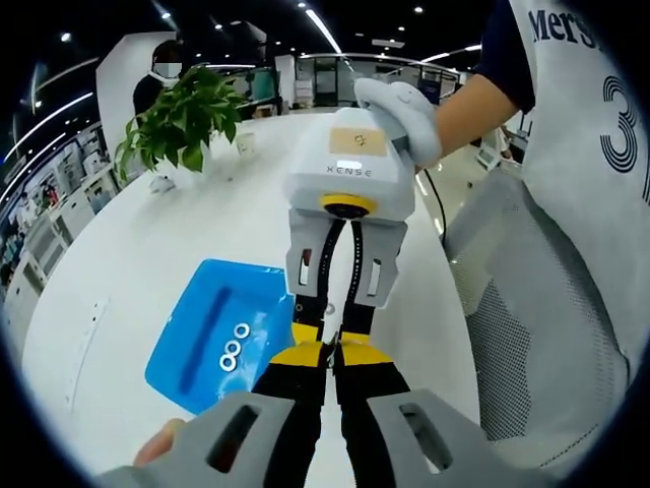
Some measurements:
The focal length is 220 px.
- Next: the spot at (310, 75) or the spot at (298, 354), which is closer to the camera?
- The spot at (298, 354).
- So how far away from us is the spot at (204, 134) in this picture?
- 41.4 centimetres.
- What's the depth to the spot at (415, 294)?
- 25.7 centimetres.
- I want to know how far the spot at (184, 225) is from the camera.
- 38.1 centimetres.
- What's the as-the-crow-flies distance from the spot at (298, 354) to the spot at (281, 217)?
- 32.1 centimetres.
- How far off is the spot at (281, 217) from whoever took this picture?
- 38.9 centimetres.
- distance from the spot at (415, 294) to the spot at (184, 225)?
- 45.2 centimetres.
